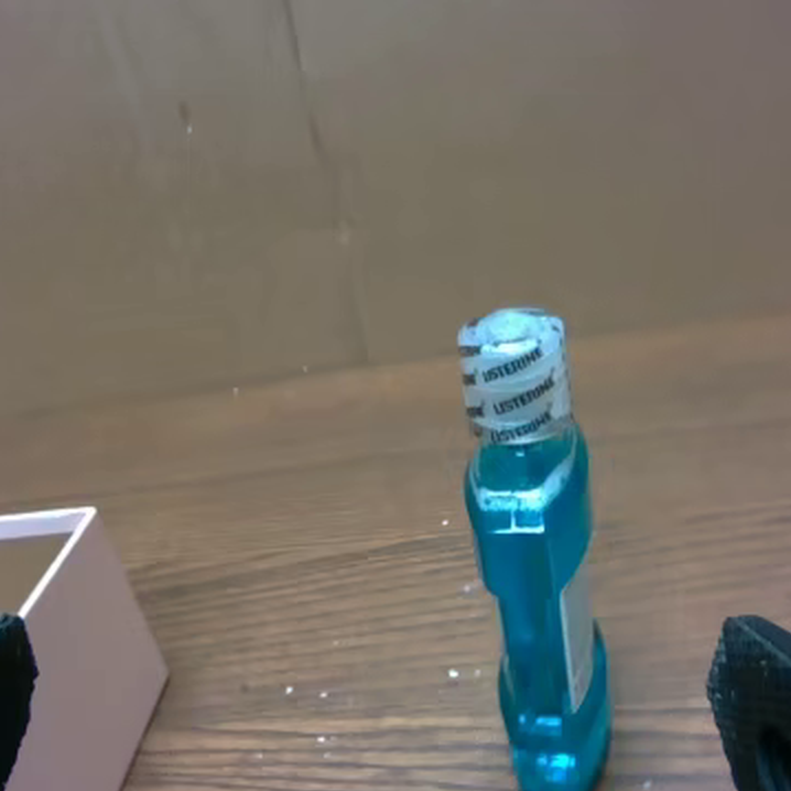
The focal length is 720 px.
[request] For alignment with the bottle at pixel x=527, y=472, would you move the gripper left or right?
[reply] Right
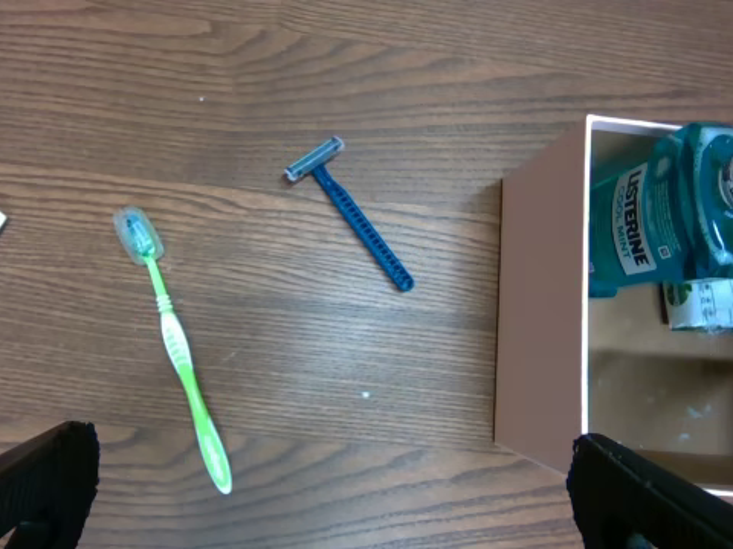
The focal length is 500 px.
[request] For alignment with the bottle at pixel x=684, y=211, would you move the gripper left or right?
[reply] Right
